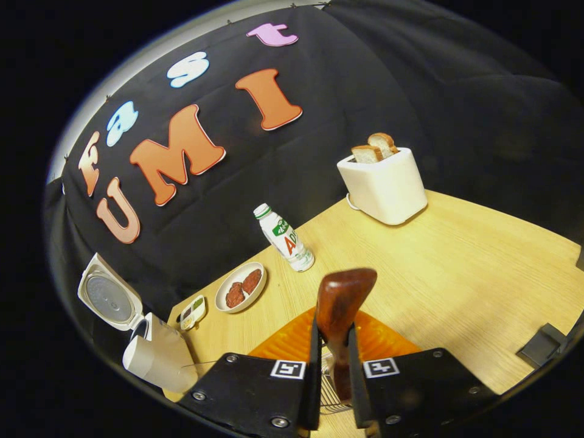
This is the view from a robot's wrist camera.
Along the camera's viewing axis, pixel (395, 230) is 14.2 inches out.
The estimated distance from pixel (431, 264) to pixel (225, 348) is 18.9 inches.
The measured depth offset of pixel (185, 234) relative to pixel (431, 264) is 19.2 inches.
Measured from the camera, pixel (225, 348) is 13.5 inches away.
